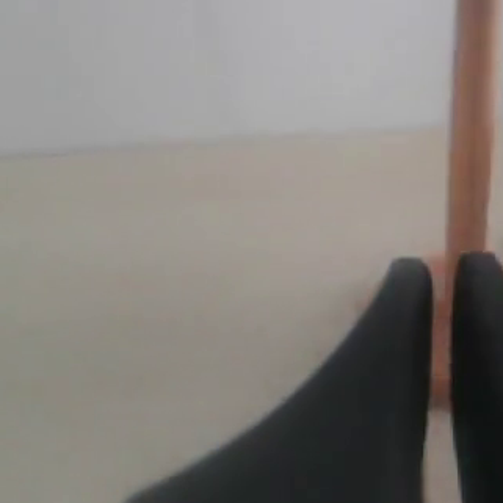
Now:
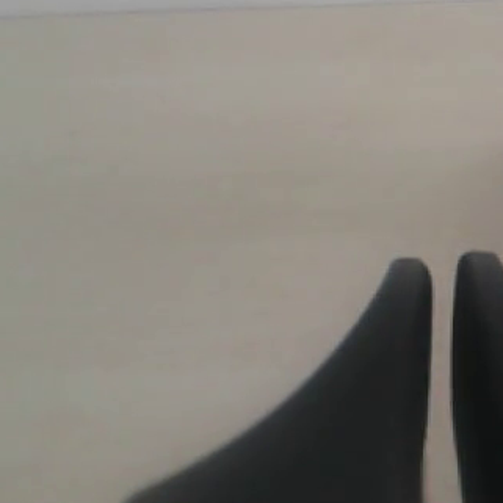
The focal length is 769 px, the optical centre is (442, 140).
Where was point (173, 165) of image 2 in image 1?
[49, 338]
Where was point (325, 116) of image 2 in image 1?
[187, 275]
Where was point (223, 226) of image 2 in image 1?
[104, 397]
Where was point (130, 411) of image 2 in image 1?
out of view
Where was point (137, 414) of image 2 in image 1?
out of view
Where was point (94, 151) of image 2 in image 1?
out of view
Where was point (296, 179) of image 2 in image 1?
[167, 343]
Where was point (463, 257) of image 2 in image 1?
on the gripper
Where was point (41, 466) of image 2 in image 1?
out of view
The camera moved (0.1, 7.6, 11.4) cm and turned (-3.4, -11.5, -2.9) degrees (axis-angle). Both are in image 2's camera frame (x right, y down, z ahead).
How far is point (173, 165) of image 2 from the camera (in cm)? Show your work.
Match in image 1: (49, 338)
Lens distortion: too large to triangulate
Depth by eye ≈ 47.3 cm
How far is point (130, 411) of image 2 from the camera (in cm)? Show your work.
Match in image 1: out of view, so can't triangulate
Depth by eye ≈ 32.2 cm
